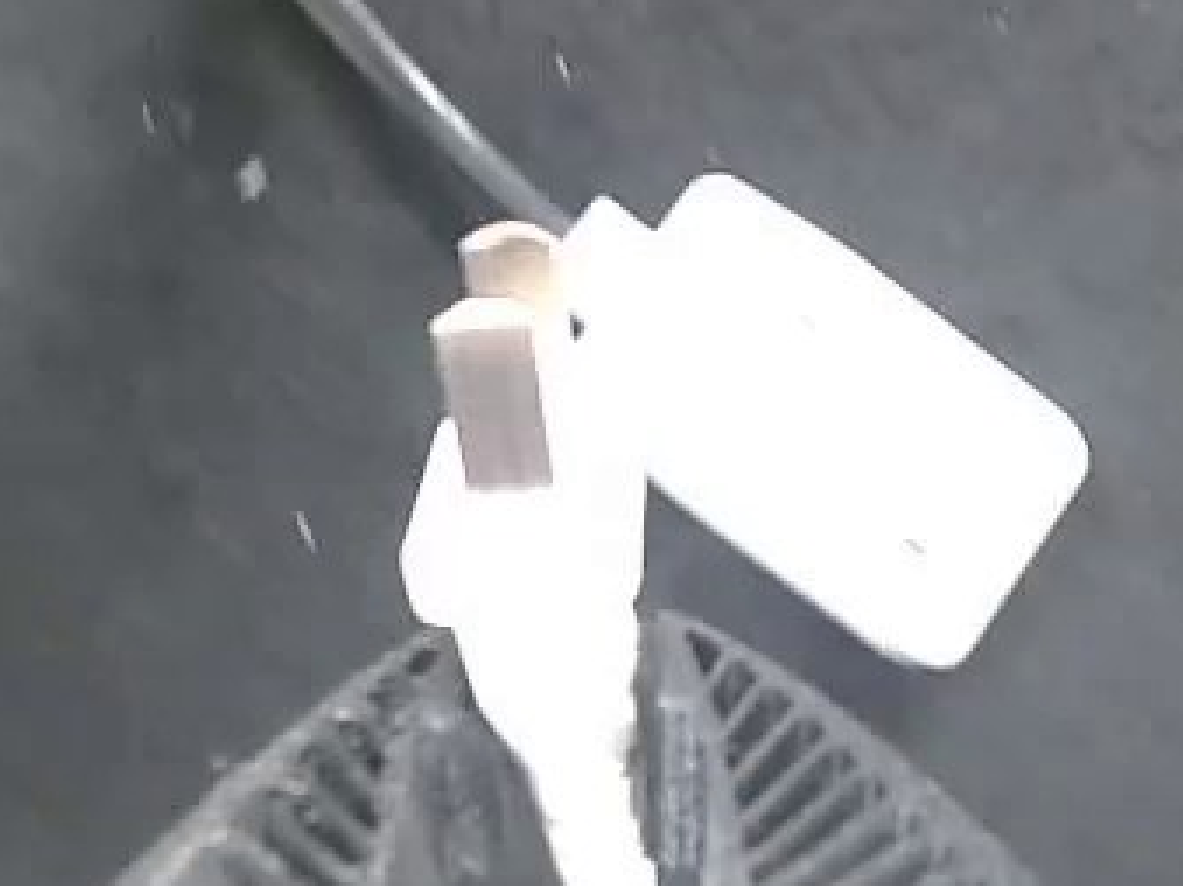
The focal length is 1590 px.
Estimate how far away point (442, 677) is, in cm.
11.9
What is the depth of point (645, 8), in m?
0.18
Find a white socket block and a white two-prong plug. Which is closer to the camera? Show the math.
White socket block: pixel (845, 432), depth ≈ 16.2 cm
White two-prong plug: pixel (519, 576), depth ≈ 11.3 cm
Depths: 11.3 < 16.2
Answer: white two-prong plug
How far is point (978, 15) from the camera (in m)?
0.19
